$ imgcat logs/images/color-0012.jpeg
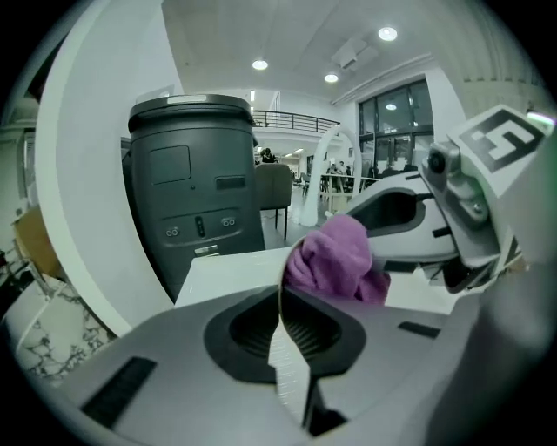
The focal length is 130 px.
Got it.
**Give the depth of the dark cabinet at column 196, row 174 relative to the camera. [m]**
0.398

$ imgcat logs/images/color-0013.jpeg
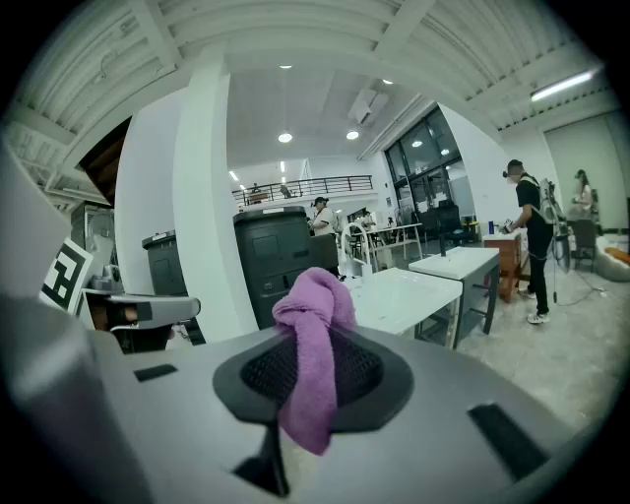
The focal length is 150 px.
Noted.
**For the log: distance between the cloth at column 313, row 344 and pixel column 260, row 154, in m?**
6.022

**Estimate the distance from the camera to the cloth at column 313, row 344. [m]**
0.087

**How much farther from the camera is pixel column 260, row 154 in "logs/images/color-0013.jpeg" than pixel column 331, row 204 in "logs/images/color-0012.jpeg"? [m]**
2.683

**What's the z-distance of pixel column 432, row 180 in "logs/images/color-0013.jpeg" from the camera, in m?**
3.566

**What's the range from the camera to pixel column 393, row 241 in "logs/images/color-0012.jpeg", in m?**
0.071

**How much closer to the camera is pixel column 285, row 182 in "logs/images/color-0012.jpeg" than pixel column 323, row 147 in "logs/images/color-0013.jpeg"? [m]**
3.912

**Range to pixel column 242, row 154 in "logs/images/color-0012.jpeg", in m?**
0.470

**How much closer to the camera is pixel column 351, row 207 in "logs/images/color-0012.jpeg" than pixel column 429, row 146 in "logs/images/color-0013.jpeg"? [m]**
3.096

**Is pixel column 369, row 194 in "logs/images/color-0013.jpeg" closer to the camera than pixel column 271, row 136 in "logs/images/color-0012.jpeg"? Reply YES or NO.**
NO

